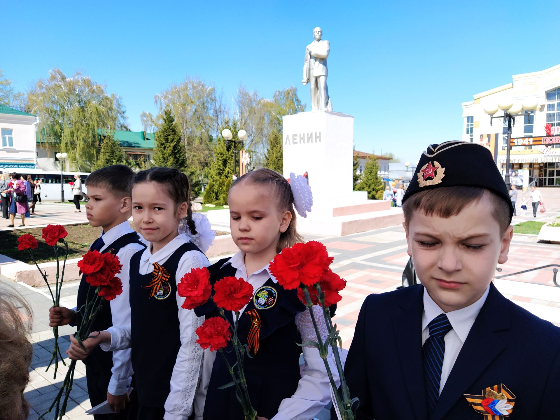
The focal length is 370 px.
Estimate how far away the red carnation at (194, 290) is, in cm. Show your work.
Opposite edges: (192, 268), (192, 309)
True size ≈ 11.8 cm
Size in the image = 309 - 268 = 41 px
Distance = focal length * true size / size in the image = 370 * 11.8 / 41 = 106.5 cm
